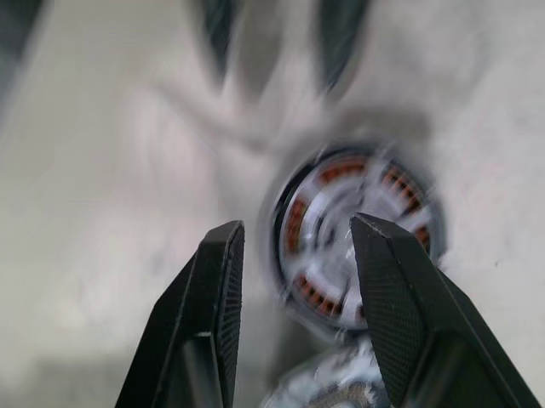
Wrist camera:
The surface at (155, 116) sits 16.4 centimetres from the camera.
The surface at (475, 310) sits 6.3 centimetres from the camera.
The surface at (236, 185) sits 17.4 centimetres from the camera.
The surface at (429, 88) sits 20.7 centimetres from the camera.
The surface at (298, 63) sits 18.7 centimetres from the camera.
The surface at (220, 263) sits 7.3 centimetres from the camera.
